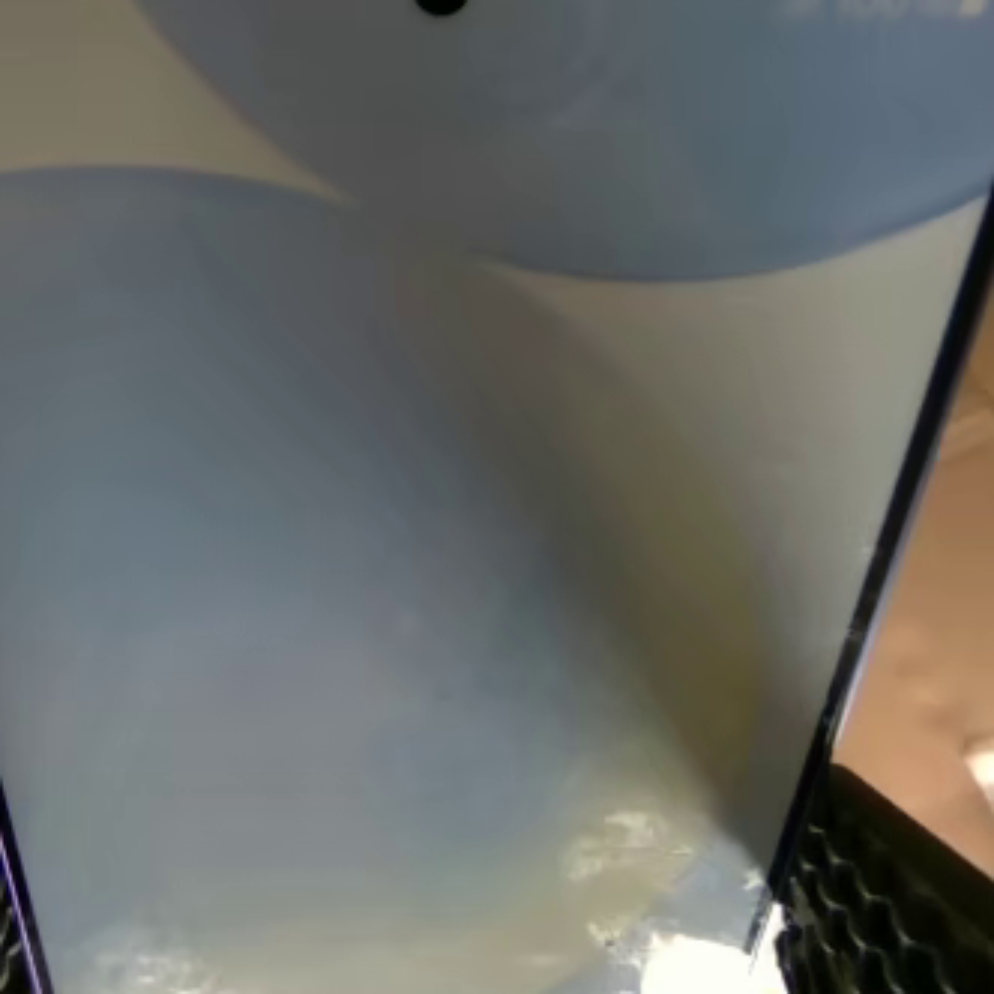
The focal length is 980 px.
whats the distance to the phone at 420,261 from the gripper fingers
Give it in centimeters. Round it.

6 centimeters

